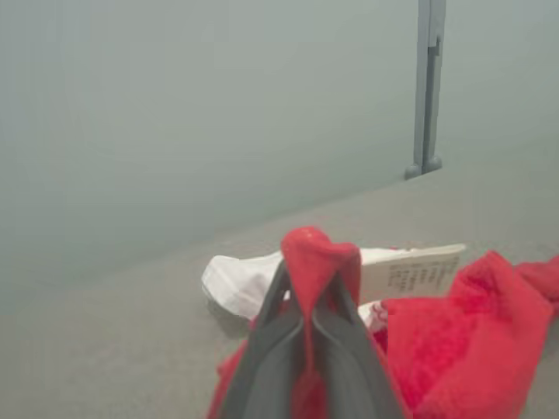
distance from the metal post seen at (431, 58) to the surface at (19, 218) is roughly 79.2 cm
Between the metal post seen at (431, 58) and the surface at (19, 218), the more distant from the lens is the metal post seen at (431, 58).
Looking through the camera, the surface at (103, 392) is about 26.5 cm away.
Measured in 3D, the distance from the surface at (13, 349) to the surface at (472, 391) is 33.9 cm.
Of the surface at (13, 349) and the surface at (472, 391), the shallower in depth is the surface at (472, 391).
